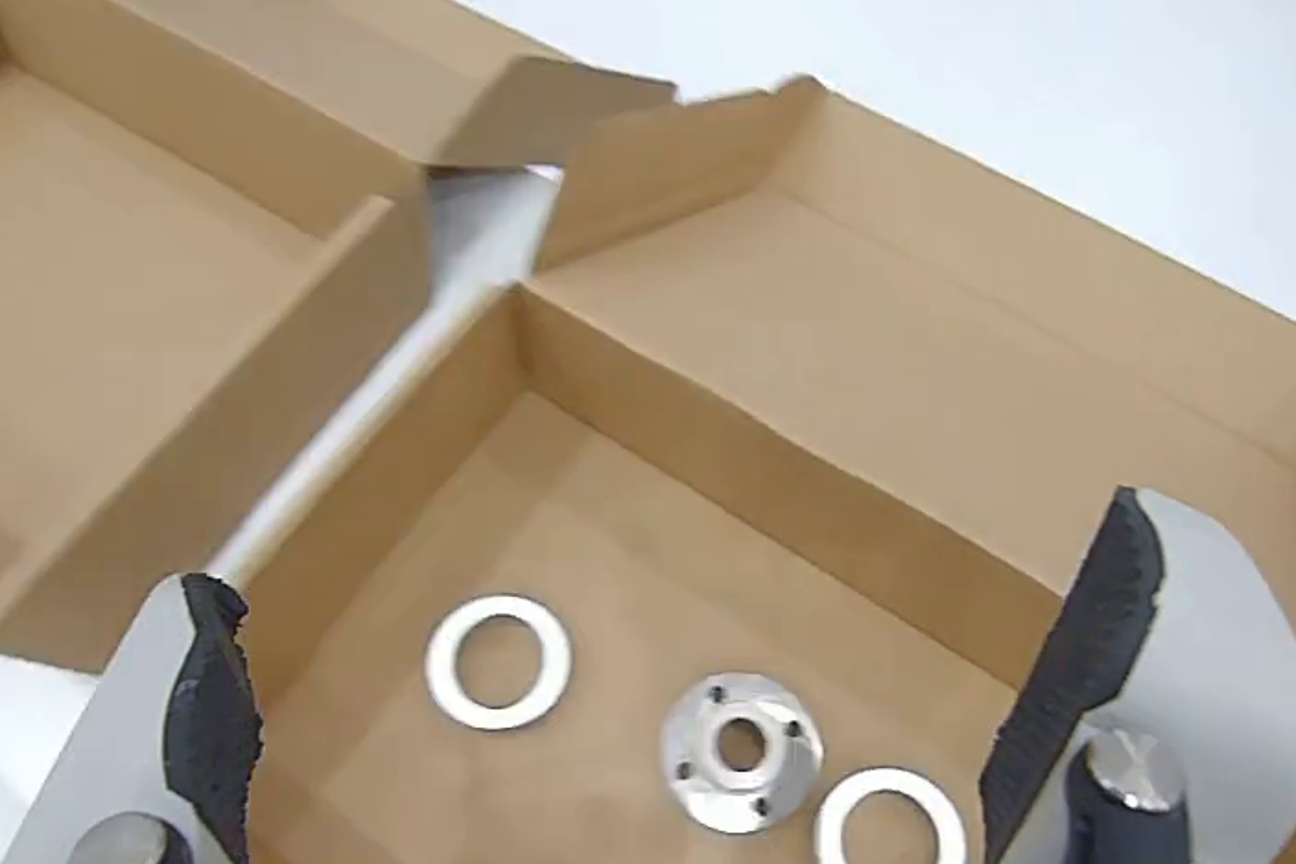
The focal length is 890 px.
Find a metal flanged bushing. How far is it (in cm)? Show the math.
Pixel: (734, 710)
Edge pixels: (703, 678), (775, 822)
Apparent size = sqrt((775 - 703)^2 + (822 - 678)^2) = 161 px
Physical size ≈ 5.7 cm
Distance = focal length * physical size / apparent size = 890 * 5.7 / 161 = 31.5 cm
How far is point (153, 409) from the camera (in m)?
0.383
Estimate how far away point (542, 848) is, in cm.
31.6
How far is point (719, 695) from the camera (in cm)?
32.7
